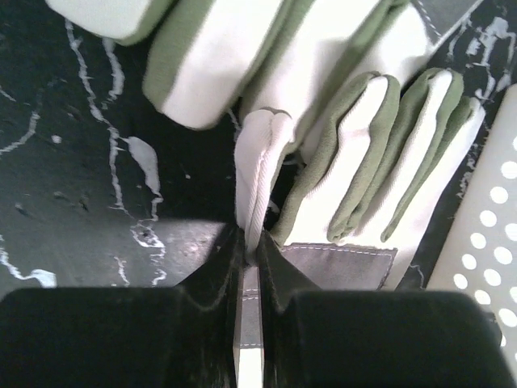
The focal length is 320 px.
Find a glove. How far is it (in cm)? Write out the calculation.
Location: (381, 155)
Endpoints: (332, 249), (425, 71)
Apparent span = sqrt((425 - 332)^2 + (249 - 71)^2) = 201 px
Actual span ≈ 10.0 cm
Depth = focal length * actual span / apparent span = 320 * 10.0 / 201 = 15.9 cm
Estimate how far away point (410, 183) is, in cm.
15.8
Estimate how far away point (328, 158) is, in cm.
14.2
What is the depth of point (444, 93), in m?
0.142
